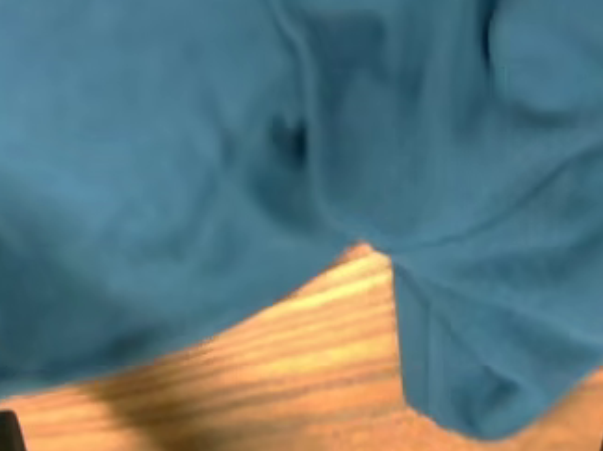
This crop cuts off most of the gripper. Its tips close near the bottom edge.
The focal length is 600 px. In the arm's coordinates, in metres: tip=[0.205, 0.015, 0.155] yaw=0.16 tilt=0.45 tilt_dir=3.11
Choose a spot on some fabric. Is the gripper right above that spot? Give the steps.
Fabric: at (153, 91)
Spot straight below the gripper: (502, 196)
Error right in the image ≈ -0.182 m
Error up in the image ≈ 0.023 m
Image right, in the arm's axes = (cos(yaw), sin(yaw)) = (cos(0.16), sin(0.16)) = (0.987, 0.159)
Image up, in the arm's axes = (-sin(yaw), cos(yaw)) = (-0.159, 0.987)
Move = error right × image right + error up × image up = -0.182 × (0.987, 0.159) + 0.023 × (-0.159, 0.987) = (-0.183, -0.006) m
Target = tip + move = (0.205, 0.015) + (-0.183, -0.006) = (0.022, 0.009) m
Distance to move = √((-0.183)² + (-0.006)²) = 0.183 m
Lined up (within 0.02 m)? 0.183 ≥ 0.02, so no
